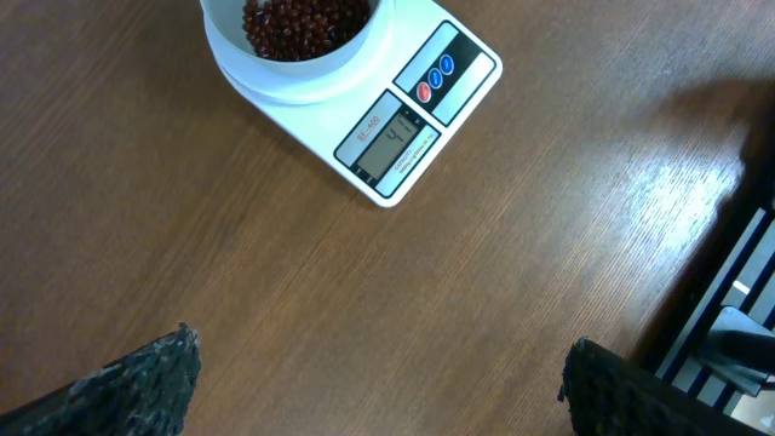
Say the depth of the display. In millimetres, please.
By my estimate, the display is 304 mm from the camera.

distance from fingertips to the scale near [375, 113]? In millimetres, please.
From the end effector fingertips to the scale it is 237 mm.

Estimate how far the display sits to the left or right of the gripper tips. In millimetres, please.
Measured left/right from the fingertips, the display sits 9 mm to the right.

